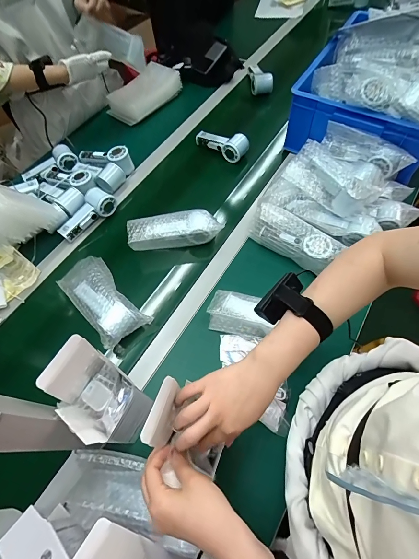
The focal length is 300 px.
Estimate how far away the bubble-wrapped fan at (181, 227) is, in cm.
68.6
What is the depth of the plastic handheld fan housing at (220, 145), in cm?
84.3
